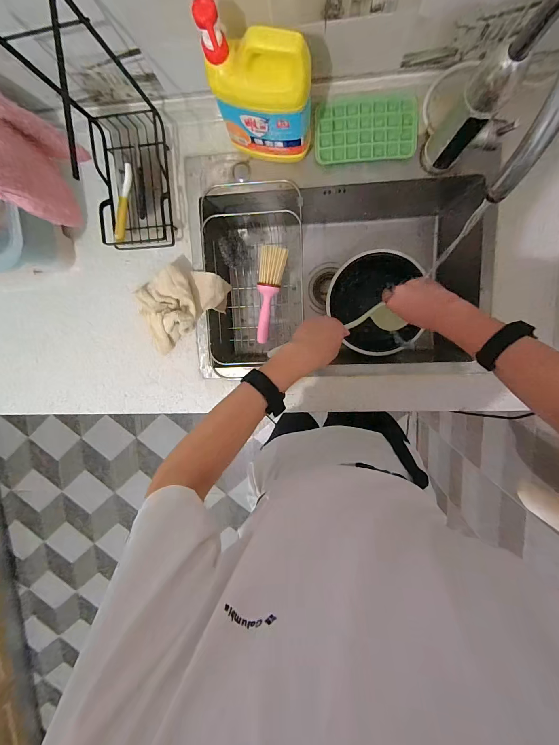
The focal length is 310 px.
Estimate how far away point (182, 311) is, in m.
0.608
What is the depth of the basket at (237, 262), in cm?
68.7
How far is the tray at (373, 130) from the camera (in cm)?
57.8
